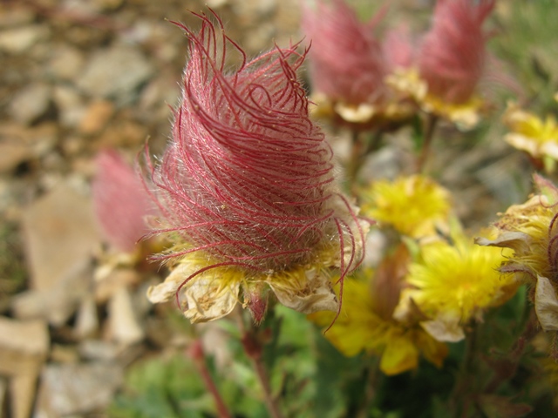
What would you say the width of the geum reptans plant at (250, 190) is?
A) 0.03 m
B) 0.04 m
A) 0.03 m
Give me the longest visible dimension of the geum reptans plant at (250, 190).
A) 0.03 m
B) 0.05 m
C) 0.02 m
B) 0.05 m
To pick up the wilted yellow flower at (379, 322), how wide is it across?
A) 0.02 m
B) 0.05 m
A) 0.02 m
Which is the more distant of the rock at (58, 236) and the dried pale petal at (198, 293)?
A) the dried pale petal
B) the rock
B) the rock
Does a 0.02 m opening suffice to grasp the rock at (58, 236) across its width?
A) No
B) Yes
A) No
Check which of the hairy stem at (426, 142) and the wilted yellow flower at (379, 322) is farther from the camera.
A) the hairy stem
B) the wilted yellow flower
A) the hairy stem
